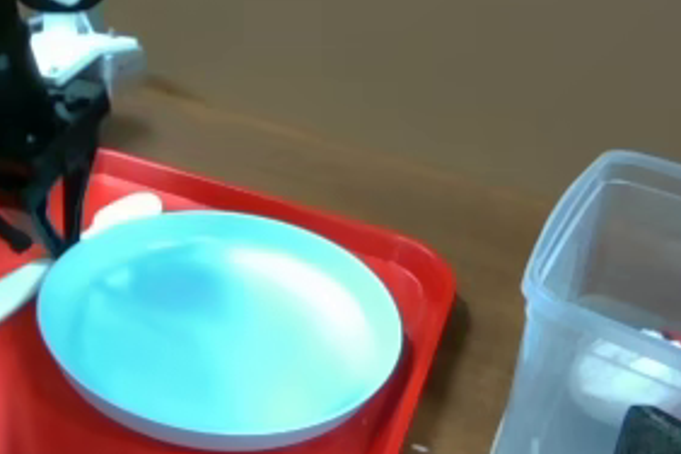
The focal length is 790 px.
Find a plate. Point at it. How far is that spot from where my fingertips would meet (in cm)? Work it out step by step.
Where the fingertips would meet: at (234, 442), depth ≈ 9.5 cm
Plate: at (220, 322), depth ≈ 41.6 cm
Ahead = object depth - fingertip depth = 41.6 - 9.5 = 32.1 cm
Right of the fingertips ≈ -0.8 cm
Down from the fingertips ≈ 5.4 cm
Straight-line distance = √(ahead² + right² + down²) = √(32.1² + (-0.8)² + 5.4²) = 32.6 cm
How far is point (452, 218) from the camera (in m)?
0.558
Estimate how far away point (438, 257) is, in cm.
47.3
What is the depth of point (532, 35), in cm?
56.6
